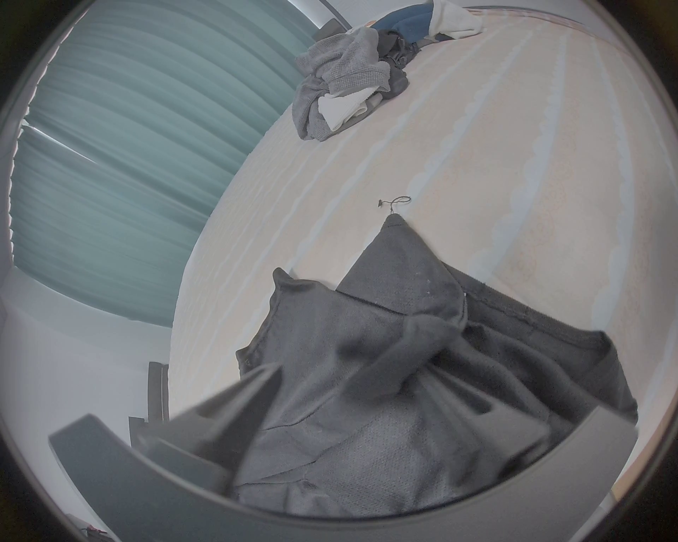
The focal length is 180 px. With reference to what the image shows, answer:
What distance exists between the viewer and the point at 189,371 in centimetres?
41.0

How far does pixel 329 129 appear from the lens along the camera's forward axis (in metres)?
0.25

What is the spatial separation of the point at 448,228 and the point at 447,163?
0.07 m

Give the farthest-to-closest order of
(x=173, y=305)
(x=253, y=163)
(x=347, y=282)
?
(x=173, y=305)
(x=253, y=163)
(x=347, y=282)

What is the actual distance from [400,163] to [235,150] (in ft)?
4.54

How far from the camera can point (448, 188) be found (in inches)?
4.73

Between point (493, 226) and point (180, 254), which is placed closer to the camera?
point (493, 226)

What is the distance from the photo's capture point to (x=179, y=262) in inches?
52.65

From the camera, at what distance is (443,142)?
0.439 feet

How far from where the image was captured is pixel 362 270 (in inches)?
5.46

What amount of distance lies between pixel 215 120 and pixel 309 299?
4.746 ft

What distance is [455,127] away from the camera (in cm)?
12.9

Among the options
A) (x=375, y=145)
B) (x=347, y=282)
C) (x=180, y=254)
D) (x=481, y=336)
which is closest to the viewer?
(x=481, y=336)

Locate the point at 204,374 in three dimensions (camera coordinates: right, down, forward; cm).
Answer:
(-29.4, 22.9, 31.3)

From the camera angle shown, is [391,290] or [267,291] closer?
[391,290]

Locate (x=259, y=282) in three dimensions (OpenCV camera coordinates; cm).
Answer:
(-11.2, 1.7, 24.9)

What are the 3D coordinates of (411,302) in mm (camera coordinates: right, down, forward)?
(46, 19, 109)

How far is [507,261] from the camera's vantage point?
8.4 cm

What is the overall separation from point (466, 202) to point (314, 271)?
145mm

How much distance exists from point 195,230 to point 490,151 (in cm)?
174.7

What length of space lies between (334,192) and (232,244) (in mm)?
330

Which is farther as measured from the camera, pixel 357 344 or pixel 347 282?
pixel 347 282

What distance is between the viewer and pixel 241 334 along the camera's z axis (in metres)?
0.24
